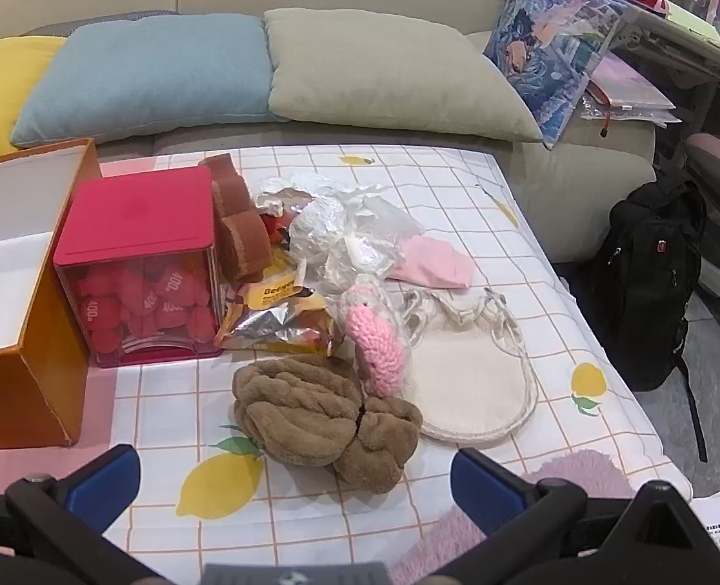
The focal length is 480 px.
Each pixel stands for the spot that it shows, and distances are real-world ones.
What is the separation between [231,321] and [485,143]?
0.592 m

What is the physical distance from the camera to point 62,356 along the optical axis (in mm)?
302

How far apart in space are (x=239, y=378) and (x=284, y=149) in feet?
1.438

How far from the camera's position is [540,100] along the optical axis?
32.92 inches

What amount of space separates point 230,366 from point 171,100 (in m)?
0.459

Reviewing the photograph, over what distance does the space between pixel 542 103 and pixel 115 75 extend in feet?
2.467

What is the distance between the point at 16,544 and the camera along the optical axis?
2.56 inches

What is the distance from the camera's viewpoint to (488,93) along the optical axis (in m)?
0.729

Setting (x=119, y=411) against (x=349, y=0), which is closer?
(x=119, y=411)

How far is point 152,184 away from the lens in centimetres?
36.4

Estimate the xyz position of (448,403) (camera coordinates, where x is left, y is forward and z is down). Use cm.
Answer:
(-7.3, 38.2, 8.9)

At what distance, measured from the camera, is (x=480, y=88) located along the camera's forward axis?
28.62 inches

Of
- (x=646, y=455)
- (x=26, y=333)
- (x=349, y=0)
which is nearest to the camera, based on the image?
(x=26, y=333)

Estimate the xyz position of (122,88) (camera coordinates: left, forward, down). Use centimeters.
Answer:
(34.3, 61.5, -31.6)

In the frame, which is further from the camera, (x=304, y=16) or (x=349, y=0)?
(x=349, y=0)

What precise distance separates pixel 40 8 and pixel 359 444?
1418mm

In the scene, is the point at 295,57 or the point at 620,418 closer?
the point at 620,418

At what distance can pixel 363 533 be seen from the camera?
0.974ft

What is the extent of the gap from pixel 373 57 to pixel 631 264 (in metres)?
0.587

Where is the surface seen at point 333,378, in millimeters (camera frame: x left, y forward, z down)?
(18, 335, 60)

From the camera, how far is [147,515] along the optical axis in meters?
0.283

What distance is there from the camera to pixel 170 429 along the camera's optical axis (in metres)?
0.336

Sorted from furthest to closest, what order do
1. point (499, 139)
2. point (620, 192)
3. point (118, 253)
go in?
point (620, 192)
point (499, 139)
point (118, 253)
